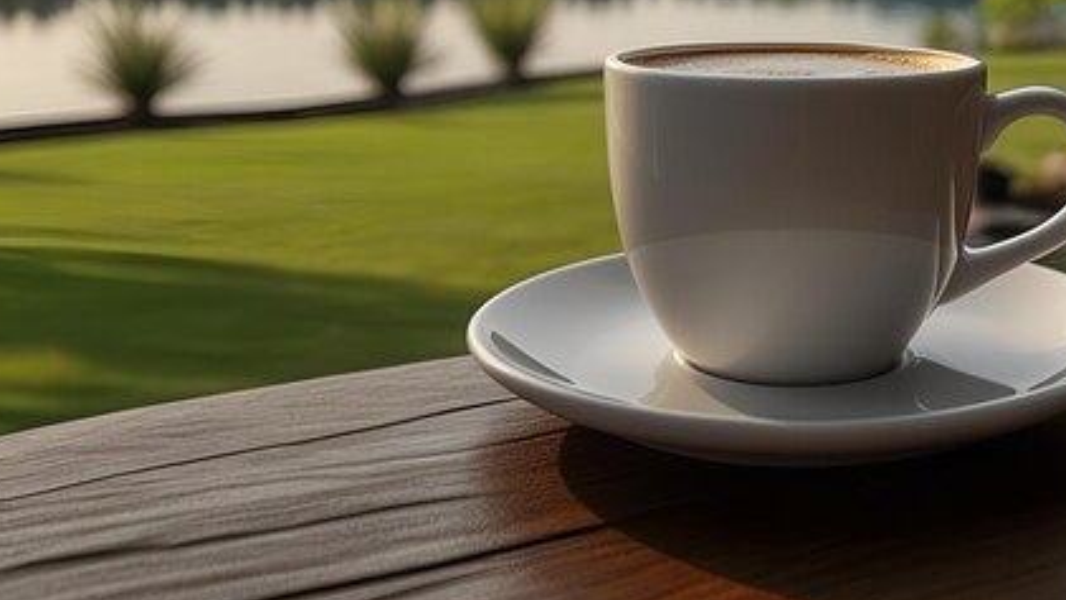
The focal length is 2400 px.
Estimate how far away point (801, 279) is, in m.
0.515
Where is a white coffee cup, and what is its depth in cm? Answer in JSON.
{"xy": [816, 196], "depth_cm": 50.7}
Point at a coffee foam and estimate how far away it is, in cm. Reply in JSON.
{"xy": [798, 62], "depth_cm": 56.4}
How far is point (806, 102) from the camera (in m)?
0.500
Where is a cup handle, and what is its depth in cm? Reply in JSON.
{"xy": [1059, 221], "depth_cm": 55.4}
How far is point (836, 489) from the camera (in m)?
0.497
